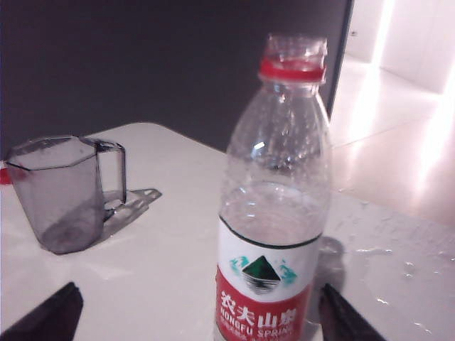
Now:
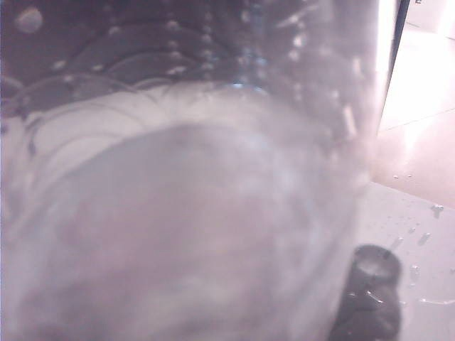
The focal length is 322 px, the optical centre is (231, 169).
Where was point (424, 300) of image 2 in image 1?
[356, 252]
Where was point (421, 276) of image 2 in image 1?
[354, 241]
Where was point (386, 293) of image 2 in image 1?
[336, 249]
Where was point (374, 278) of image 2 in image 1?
[329, 243]
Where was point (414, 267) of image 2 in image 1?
[351, 236]
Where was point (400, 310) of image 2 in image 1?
[343, 257]
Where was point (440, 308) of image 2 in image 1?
[365, 256]
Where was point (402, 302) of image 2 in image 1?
[344, 253]
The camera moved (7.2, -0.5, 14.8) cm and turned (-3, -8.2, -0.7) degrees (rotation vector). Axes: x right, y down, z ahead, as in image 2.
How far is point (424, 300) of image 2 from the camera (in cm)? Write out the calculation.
Match in image 1: (356, 252)
Lens distortion: small
Corrected for the turn = (356, 252) rotated by (3, 8.2, 0.7) degrees = (410, 241)
Disparity in y = 241 − 300 = -59 px
Pixels from centre = 241 − 169 = 72 px
Depth = (focal length × move down − pixels from centre × move ahead) / disparity = (322 × (-0.5) − 72 × 14.8) / (-59) = (-161 − 1065.6) / (-59) = -1226.6 / (-59) = 20.8 cm
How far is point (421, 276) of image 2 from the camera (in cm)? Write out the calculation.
Match in image 1: (354, 241)
Lens distortion: small
Corrected for the turn = (354, 241) rotated by (3, 8.2, 0.7) degrees = (408, 230)
Disparity in y = 230 − 276 = -46 px
Pixels from centre = 230 − 169 = 61 px
Depth = (focal length × move down − pixels from centre × move ahead) / disparity = (322 × (-0.5) − 61 × 14.8) / (-46) = (-161 − 902.8) / (-46) = -1063.8 / (-46) = 23.1 cm
